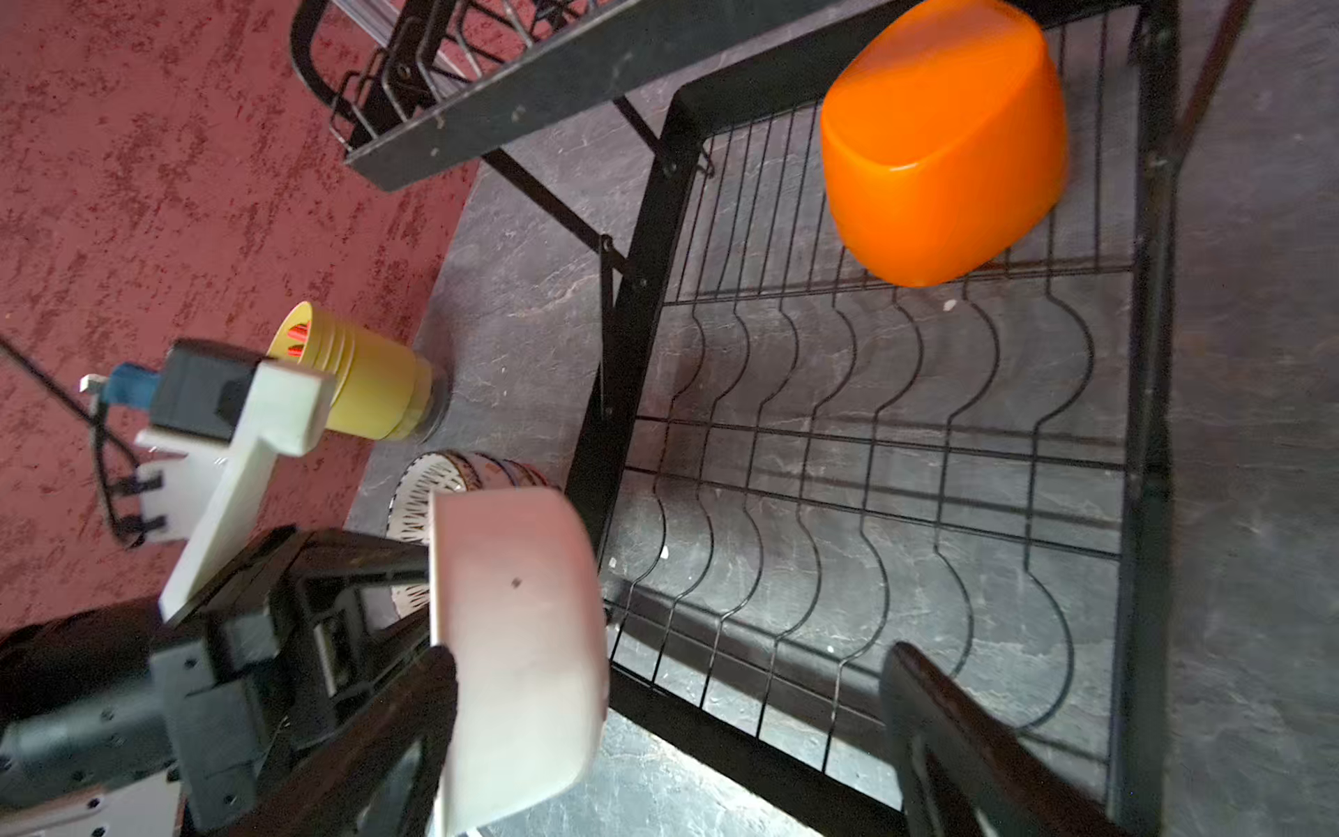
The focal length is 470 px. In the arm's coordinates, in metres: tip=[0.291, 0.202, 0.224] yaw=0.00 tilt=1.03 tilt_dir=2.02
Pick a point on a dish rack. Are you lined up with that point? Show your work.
Dish rack: at (867, 463)
Going straight down, the gripper lands at: (879, 644)
Gap right in the image ~ 0.011 m, after correcting for the viewing angle (in raw pixels, the point is left of the landing spot)
Gap up in the image ~ 0.087 m
Image right, in the arm's axes = (cos(yaw), sin(yaw)) = (cos(0.00), sin(0.00)) = (1.000, 0.000)
Image up, in the arm's axes = (-sin(yaw), cos(yaw)) = (0.000, 1.000)
Move = gap right * image right + gap up * image up = 0.011 * (1.000, 0.000) + 0.087 * (0.000, 1.000) = (0.011, 0.087) m
Goal = tip + move = (0.291, 0.202) + (0.011, 0.087) = (0.302, 0.289) m
Length of the move = sqrt(0.011**2 + 0.087**2) = 0.088 m
Lined up (within 0.02 m)? 0.088 >= 0.02, so no
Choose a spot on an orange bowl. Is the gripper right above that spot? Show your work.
Orange bowl: at (946, 146)
Going straight down, the gripper lands at: (879, 644)
Gap right in the image ~ 0.081 m
Gap up in the image ~ 0.186 m
Image right, in the arm's axes = (cos(yaw), sin(yaw)) = (cos(0.00), sin(0.00)) = (1.000, 0.000)
Image up, in the arm's axes = (-sin(yaw), cos(yaw)) = (0.000, 1.000)
Move = gap right * image right + gap up * image up = 0.081 * (1.000, 0.000) + 0.186 * (0.000, 1.000) = (0.081, 0.186) m
Goal = tip + move = (0.291, 0.202) + (0.081, 0.186) = (0.372, 0.388) m
Length of the move = sqrt(0.081**2 + 0.186**2) = 0.203 m
Lined up (within 0.02 m)? 0.203 >= 0.02, so no
